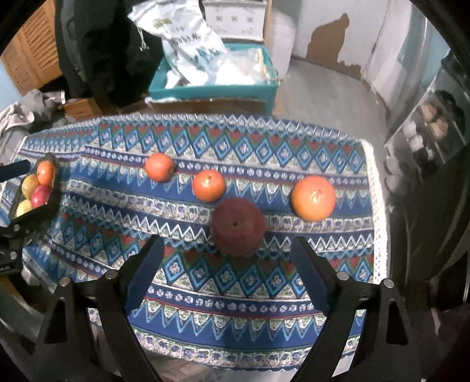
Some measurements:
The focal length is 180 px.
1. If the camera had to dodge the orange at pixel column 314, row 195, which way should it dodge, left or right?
Left
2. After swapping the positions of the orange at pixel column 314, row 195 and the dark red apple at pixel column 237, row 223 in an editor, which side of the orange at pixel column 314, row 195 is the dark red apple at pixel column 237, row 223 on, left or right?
Right
